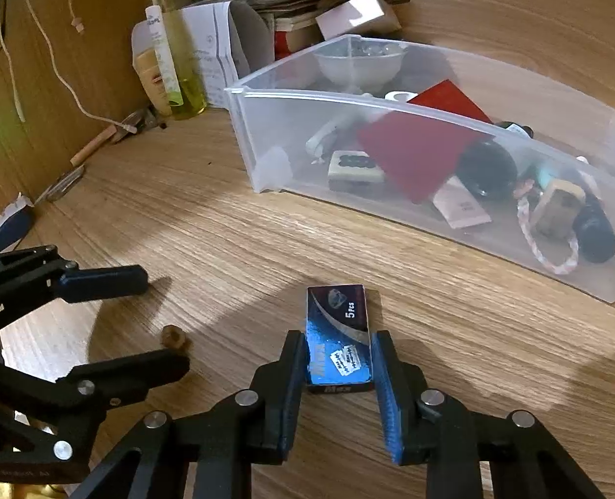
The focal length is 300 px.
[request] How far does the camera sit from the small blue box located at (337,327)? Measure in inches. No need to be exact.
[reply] Approximately 5 inches.
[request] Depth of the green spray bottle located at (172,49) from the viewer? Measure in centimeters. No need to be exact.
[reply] It's 27 centimeters away.
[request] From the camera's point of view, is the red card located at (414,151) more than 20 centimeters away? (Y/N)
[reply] N
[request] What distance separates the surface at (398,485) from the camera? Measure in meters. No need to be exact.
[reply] About 0.09 meters from the camera.
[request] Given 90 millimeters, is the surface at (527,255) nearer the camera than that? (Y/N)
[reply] N
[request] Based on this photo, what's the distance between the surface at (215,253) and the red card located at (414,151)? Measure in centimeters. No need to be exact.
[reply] 12 centimeters
